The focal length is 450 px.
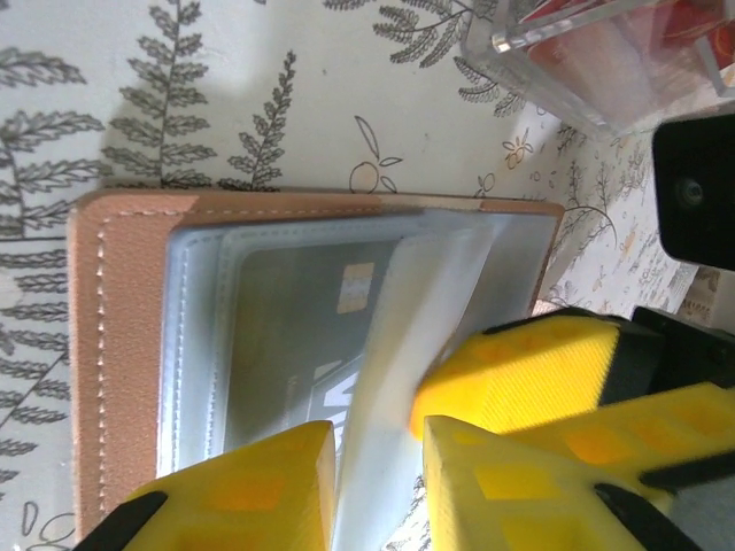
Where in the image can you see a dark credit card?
[287,344]

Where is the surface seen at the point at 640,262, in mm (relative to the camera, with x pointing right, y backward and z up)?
(191, -316, 10)

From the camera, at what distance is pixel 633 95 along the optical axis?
0.458ft

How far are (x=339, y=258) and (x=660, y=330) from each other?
0.349 ft

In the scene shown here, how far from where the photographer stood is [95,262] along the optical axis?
0.064 metres

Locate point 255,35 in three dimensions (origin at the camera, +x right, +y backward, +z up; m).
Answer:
(-0.018, -0.070, 0.038)

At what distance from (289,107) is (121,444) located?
6.7cm

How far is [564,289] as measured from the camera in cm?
22.1

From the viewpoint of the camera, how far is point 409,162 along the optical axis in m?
0.107

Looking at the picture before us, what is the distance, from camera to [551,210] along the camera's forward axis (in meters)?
0.165

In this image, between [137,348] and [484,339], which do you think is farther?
[484,339]

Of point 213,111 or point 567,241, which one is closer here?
point 213,111

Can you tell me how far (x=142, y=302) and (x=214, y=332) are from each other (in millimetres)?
14

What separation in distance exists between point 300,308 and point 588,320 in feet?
0.301

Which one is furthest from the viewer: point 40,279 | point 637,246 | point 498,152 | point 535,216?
point 637,246

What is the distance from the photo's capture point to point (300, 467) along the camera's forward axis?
0.231ft

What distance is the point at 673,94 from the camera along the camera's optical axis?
0.138 m

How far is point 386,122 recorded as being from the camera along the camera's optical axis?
9.7 cm
